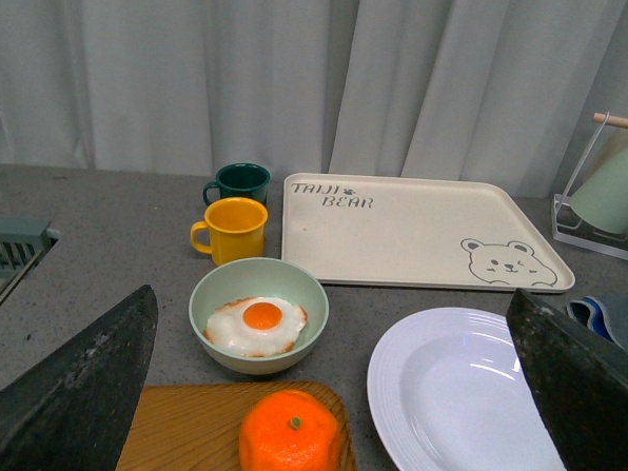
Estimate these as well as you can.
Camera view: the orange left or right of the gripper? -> left
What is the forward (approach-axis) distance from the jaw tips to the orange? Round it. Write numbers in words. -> four inches
